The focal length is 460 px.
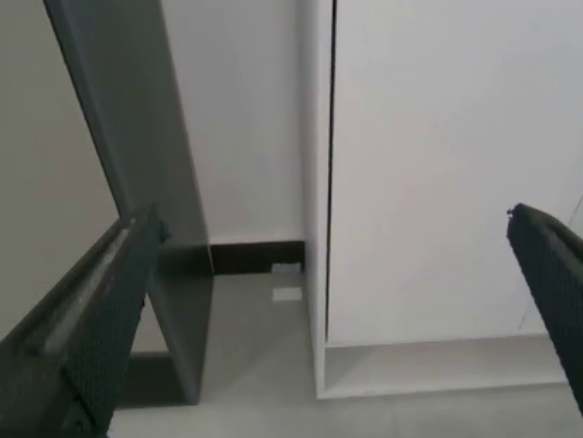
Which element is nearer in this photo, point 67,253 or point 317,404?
point 67,253

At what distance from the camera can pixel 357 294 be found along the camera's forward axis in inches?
22.36

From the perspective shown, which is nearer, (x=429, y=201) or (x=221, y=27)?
(x=429, y=201)

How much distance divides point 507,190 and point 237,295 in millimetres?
557

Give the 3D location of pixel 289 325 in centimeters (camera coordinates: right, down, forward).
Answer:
(-0.4, 19.1, 82.8)

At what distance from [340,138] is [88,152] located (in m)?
0.230

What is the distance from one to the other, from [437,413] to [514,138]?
458mm

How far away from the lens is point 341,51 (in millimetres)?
380

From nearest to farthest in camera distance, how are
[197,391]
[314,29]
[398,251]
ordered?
[314,29]
[398,251]
[197,391]

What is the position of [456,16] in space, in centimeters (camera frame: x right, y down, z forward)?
(12.8, -15.7, 36.1)

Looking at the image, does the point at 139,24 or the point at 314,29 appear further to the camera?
the point at 139,24

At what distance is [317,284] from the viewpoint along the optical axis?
0.559 metres

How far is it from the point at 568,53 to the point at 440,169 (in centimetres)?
14.1

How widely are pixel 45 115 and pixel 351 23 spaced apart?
10.50 inches

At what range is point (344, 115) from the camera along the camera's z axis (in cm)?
41.6

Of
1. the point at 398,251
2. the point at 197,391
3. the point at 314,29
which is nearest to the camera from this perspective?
the point at 314,29

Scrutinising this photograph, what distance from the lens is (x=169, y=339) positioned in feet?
2.010

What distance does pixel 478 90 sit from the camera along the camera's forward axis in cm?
40.1

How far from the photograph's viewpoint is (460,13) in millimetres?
360

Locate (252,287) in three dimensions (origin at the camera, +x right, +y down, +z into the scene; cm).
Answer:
(-7.6, 13.3, 90.1)

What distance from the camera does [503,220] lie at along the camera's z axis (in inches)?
19.60

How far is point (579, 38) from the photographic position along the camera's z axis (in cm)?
37.4

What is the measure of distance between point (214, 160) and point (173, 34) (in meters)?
0.205
